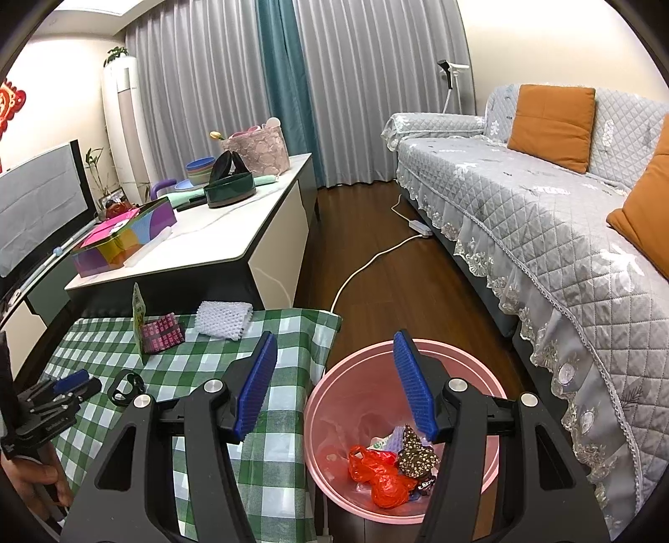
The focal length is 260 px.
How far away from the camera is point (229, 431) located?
6.1cm

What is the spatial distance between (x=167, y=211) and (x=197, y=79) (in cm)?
194.0

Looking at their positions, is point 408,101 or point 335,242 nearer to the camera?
point 335,242

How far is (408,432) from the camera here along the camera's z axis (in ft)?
1.288

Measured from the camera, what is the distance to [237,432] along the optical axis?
6.2cm

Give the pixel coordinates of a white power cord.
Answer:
(367, 262)

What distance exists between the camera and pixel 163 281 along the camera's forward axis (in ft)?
1.193

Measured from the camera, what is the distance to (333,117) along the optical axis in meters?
1.794

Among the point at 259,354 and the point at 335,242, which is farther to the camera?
the point at 335,242

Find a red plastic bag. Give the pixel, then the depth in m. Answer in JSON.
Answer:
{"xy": [375, 472], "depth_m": 0.313}

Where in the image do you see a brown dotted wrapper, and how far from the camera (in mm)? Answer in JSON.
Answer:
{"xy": [416, 455], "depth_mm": 345}

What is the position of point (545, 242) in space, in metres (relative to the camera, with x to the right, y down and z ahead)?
(0.389, -0.060, 0.351)

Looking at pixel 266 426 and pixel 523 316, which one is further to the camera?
pixel 523 316

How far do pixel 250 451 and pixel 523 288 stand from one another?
0.563 m

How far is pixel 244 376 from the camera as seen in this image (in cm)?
8.3

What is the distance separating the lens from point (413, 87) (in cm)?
161.7

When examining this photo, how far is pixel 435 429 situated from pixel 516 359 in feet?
2.276

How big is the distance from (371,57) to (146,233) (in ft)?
6.767

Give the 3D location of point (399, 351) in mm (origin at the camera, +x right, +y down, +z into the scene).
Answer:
(30, 35, 110)

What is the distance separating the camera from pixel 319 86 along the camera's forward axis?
1.640 metres
